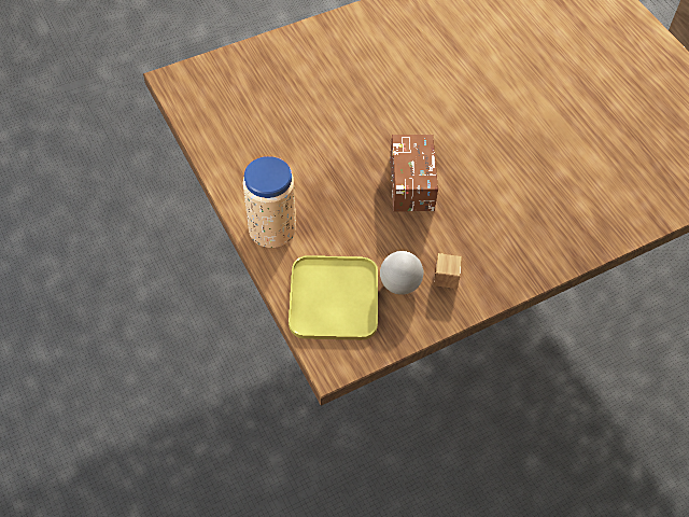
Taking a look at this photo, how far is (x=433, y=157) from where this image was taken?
1.571 metres

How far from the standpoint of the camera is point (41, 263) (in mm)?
2237

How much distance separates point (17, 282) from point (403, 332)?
1135 millimetres

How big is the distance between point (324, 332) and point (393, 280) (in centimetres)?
13.3

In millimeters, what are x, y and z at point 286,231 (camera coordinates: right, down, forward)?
(-92, -44, 1512)

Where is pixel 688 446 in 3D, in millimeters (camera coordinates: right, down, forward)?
(742, 406, 2008)

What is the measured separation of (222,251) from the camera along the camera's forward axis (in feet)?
7.427

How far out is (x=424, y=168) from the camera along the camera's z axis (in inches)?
61.33

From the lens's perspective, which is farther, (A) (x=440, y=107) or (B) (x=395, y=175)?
(A) (x=440, y=107)

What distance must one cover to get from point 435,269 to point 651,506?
0.812 metres

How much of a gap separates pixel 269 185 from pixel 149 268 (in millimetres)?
893

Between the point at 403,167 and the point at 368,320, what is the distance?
0.889ft

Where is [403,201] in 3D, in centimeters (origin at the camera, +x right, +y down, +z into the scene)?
(9.8, -9.4, 156.2)

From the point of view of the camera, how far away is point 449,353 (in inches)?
83.54

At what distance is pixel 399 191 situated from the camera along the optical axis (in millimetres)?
1537

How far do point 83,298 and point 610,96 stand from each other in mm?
1251

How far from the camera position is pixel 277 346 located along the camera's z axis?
6.975ft

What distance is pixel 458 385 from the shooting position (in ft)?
6.823

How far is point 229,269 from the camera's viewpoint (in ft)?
7.335
